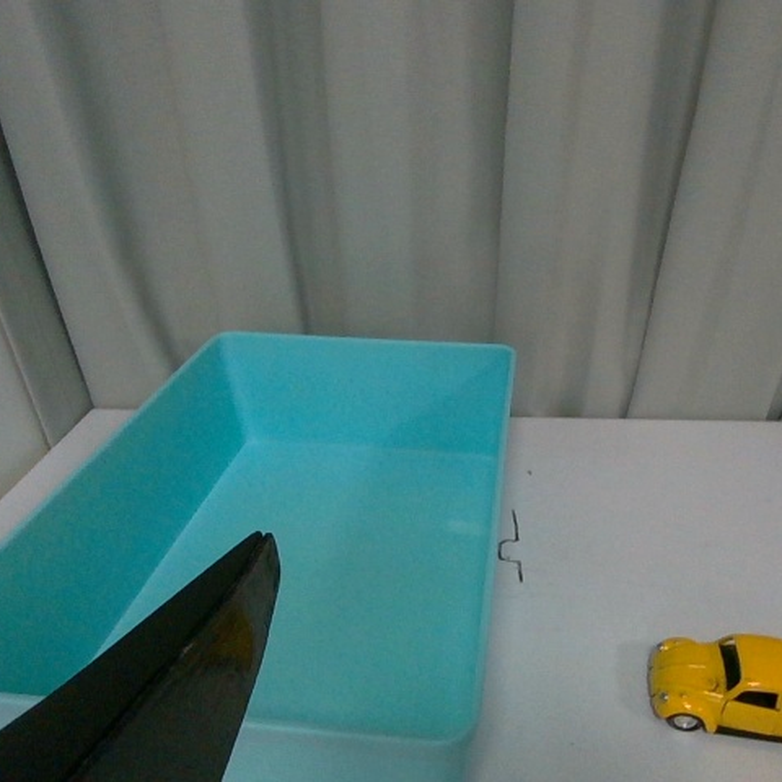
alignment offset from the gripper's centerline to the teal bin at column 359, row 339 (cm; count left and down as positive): (+9.5, +14.3)
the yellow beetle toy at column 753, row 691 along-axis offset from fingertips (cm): 12.9
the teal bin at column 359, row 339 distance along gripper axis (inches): 15.2
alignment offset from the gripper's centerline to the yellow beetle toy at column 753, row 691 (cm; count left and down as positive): (-13.3, +21.8)
